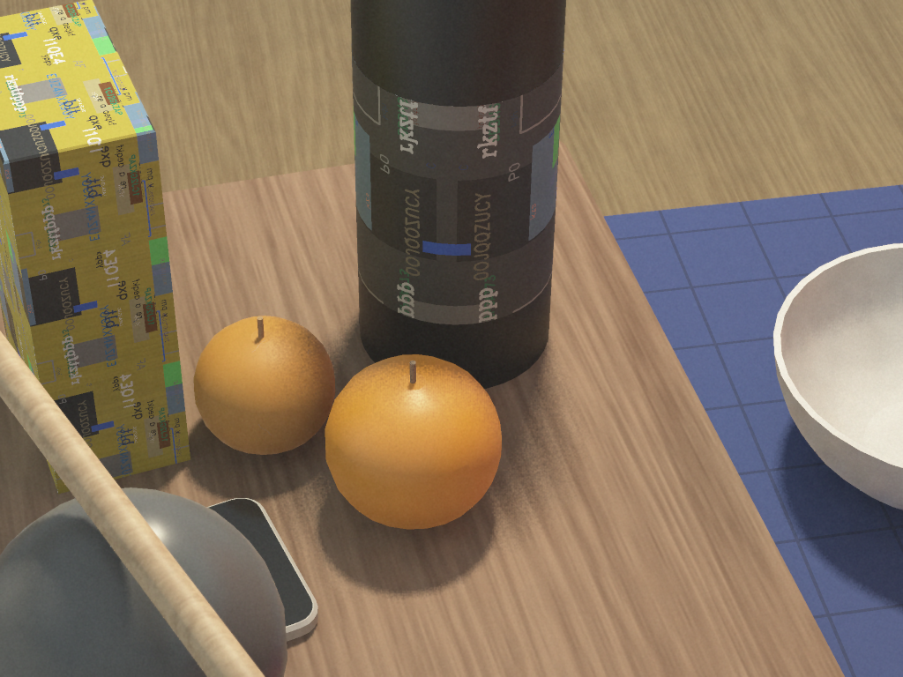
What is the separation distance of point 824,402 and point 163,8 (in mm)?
1607

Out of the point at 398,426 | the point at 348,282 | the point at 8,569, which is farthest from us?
the point at 348,282

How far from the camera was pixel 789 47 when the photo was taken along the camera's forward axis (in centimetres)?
232.8

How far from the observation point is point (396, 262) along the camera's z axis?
2.907ft

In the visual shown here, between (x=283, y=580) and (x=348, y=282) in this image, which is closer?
(x=283, y=580)

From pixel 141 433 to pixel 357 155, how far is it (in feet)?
0.488

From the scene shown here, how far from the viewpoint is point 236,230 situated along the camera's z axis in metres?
1.011

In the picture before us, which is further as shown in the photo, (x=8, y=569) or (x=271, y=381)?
(x=271, y=381)

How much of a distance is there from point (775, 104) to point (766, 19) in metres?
0.170

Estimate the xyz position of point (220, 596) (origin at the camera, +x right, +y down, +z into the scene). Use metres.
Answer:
(-0.049, 0.055, 0.440)

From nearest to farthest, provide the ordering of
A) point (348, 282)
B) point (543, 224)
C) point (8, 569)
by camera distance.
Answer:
point (8, 569) → point (543, 224) → point (348, 282)

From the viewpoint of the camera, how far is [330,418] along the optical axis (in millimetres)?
843

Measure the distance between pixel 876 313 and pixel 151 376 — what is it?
12.77 inches

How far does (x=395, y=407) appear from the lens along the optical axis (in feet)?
2.695

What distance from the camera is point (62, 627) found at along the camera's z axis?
0.430 metres

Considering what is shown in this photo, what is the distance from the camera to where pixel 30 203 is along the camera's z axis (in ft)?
2.543

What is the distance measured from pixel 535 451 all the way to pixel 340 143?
1.320 meters

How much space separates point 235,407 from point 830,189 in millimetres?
1369

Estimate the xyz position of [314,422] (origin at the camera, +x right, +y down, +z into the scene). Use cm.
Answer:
(-5.8, 3.6, 87.3)

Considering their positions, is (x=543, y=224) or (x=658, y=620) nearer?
(x=658, y=620)

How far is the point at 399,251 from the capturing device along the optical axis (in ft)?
2.890

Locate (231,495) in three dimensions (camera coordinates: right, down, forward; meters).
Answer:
(-0.093, 0.067, 0.875)

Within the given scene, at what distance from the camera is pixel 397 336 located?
914 mm
